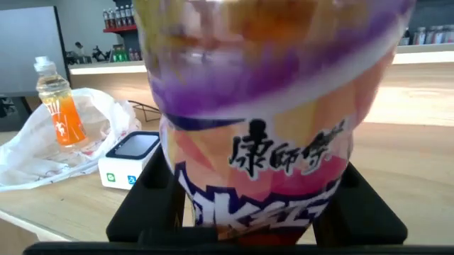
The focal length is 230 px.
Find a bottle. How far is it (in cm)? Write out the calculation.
Pixel: (52, 86)
Edge pixels: (42, 57), (74, 146)
Apparent size = √((74 - 42)² + (146 - 57)²) = 95 px
Physical size ≈ 23.1 cm
Distance = focal length · physical size / apparent size = 230 · 23.1 / 95 = 55.9 cm
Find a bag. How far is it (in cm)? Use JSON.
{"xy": [37, 165], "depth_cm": 52.1}
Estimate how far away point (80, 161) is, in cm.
53.7
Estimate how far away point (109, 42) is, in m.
2.637
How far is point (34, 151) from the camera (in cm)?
56.9
